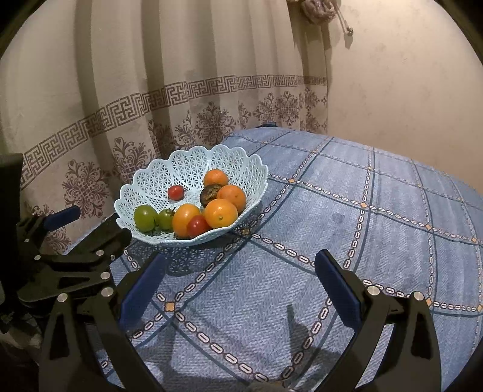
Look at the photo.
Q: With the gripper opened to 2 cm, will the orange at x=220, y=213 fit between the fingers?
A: No
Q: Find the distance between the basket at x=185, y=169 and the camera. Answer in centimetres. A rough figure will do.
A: 32
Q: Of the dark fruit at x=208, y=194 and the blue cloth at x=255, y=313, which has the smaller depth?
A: blue cloth
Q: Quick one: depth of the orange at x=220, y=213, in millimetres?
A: 186
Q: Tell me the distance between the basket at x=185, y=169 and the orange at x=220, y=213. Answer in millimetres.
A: 170
